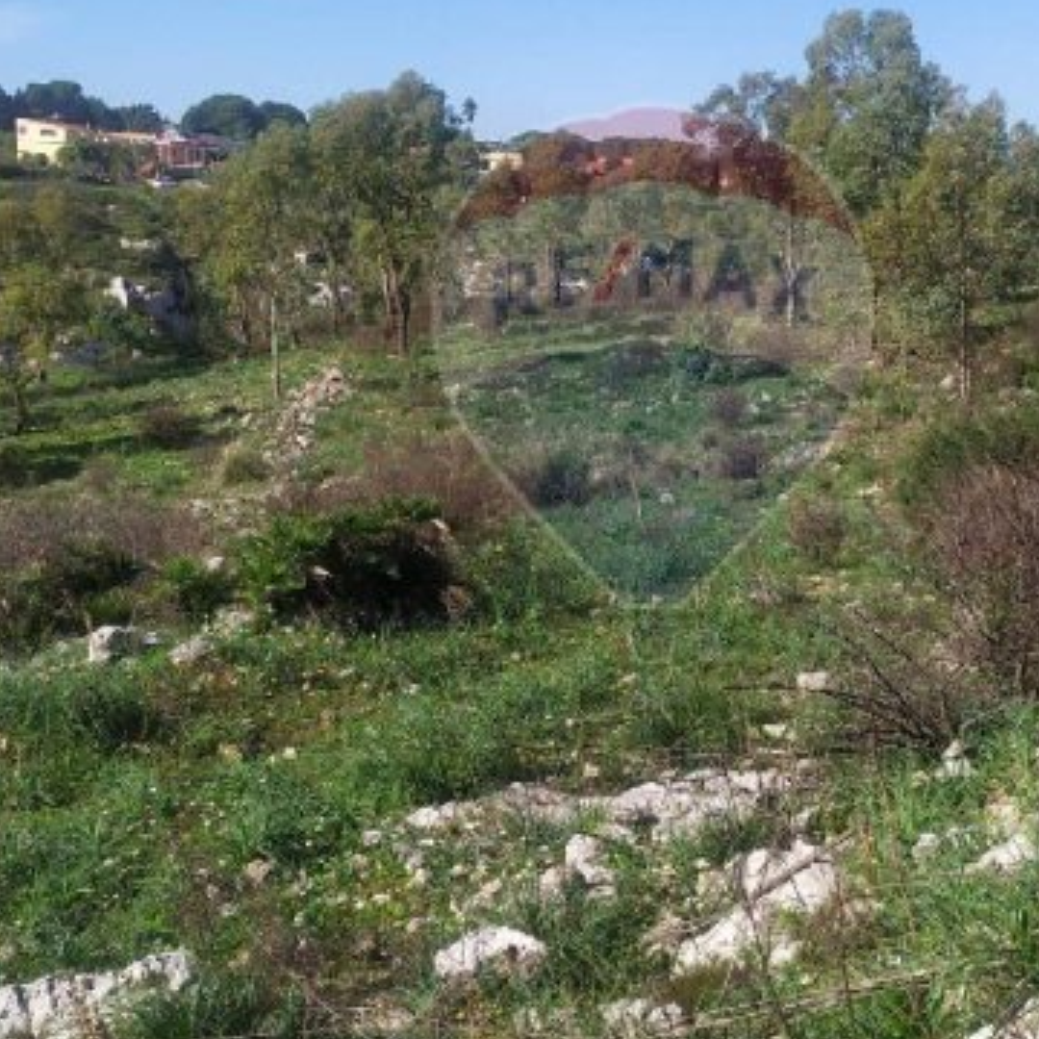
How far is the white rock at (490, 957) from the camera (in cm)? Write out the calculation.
Endpoints: (432, 961), (546, 944)
Real size: about 39.4 cm
Size in pixels = sqrt((546 - 432)^2 + (961 - 944)^2) = 115 px
Focal length: about 1520 px
Depth = focal length * real size / size in pixels = 1520 * 39.4 / 115 = 520.8 cm
